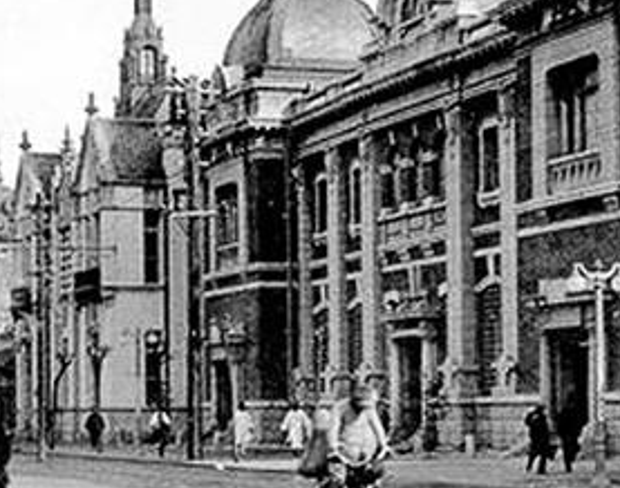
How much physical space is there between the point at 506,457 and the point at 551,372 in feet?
8.20

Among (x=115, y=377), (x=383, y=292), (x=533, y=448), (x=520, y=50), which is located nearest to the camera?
(x=533, y=448)

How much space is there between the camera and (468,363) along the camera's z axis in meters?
48.7

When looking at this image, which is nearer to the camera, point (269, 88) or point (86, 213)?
point (269, 88)

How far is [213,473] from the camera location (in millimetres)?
44940

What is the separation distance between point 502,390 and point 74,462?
14.5 meters

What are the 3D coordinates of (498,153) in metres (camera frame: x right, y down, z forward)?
(4.41, -2.13, 48.33)

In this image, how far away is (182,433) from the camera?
70984 millimetres

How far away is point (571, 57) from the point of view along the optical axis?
42.3 meters

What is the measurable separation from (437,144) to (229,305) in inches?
589

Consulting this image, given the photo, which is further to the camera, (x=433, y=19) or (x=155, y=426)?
(x=155, y=426)

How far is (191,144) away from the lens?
50.2 metres

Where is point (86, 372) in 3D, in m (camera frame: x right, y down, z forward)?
(-8.67, 4.98, 80.08)

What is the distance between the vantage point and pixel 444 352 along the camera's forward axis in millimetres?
50758

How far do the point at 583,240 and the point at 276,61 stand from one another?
23863 millimetres

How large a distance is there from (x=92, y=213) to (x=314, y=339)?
1974 centimetres

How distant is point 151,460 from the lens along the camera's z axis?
55.3 metres

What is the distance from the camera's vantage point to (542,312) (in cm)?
4391

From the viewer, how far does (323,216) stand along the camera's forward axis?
6075 cm

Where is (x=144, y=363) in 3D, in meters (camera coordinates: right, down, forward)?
(-6.07, 4.39, 75.75)

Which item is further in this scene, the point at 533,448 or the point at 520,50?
the point at 520,50

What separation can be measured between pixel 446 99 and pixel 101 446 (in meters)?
24.2

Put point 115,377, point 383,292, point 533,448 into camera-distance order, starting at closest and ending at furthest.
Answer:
point 533,448, point 383,292, point 115,377
